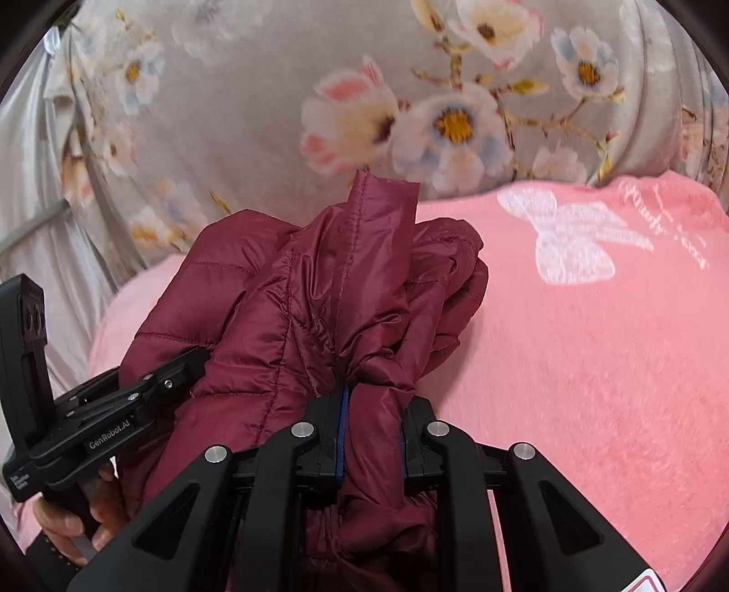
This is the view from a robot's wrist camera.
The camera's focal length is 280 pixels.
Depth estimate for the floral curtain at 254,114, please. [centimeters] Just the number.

36.5

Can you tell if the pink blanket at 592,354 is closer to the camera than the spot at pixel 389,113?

Yes.

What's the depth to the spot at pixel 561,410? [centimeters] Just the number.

15.9

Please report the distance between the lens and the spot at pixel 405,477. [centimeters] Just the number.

6.6

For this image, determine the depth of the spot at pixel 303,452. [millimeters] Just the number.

72

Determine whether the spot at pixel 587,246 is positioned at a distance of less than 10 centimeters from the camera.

No.

